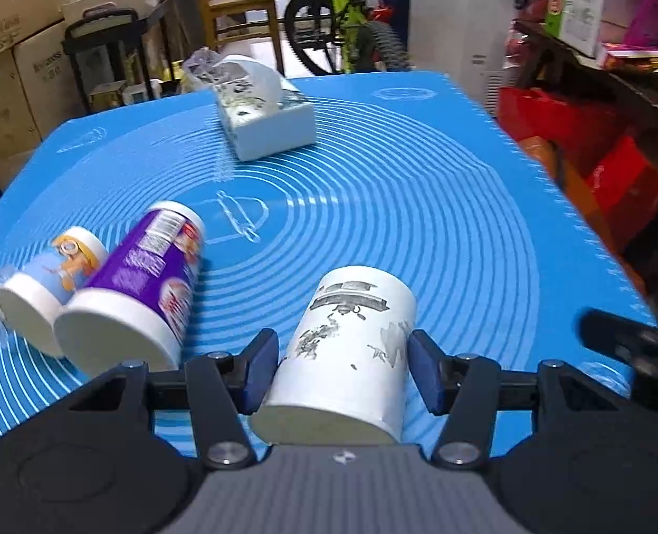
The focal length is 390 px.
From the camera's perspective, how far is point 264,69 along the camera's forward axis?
36.4 cm

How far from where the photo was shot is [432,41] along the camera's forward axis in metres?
1.429

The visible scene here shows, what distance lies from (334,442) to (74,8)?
0.917 metres

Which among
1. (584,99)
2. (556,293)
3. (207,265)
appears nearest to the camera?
(556,293)

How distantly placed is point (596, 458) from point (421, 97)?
538 mm

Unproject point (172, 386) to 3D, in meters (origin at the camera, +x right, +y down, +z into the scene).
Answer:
(-0.041, 0.031, 0.093)

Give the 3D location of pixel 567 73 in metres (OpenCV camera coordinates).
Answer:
(0.728, -0.585, 0.934)

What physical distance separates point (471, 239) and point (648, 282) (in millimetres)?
609

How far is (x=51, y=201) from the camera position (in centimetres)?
37.9

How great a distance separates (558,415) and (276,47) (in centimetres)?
197.7

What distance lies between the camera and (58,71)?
0.668 metres

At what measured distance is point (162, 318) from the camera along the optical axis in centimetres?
19.8

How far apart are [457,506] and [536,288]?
257mm

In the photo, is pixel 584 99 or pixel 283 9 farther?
pixel 283 9

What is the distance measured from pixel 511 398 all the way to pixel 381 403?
40 mm

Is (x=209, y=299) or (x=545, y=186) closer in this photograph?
(x=209, y=299)

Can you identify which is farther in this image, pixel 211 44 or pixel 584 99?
pixel 211 44

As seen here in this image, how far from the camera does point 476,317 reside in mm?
252

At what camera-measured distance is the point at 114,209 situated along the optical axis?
357 millimetres

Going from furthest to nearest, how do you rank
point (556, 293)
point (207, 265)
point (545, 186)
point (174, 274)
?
1. point (545, 186)
2. point (207, 265)
3. point (556, 293)
4. point (174, 274)

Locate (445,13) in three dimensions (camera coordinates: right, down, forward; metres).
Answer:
(0.442, -0.977, 1.242)

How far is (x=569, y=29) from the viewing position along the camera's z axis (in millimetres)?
739

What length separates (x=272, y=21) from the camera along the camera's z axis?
160.8 cm
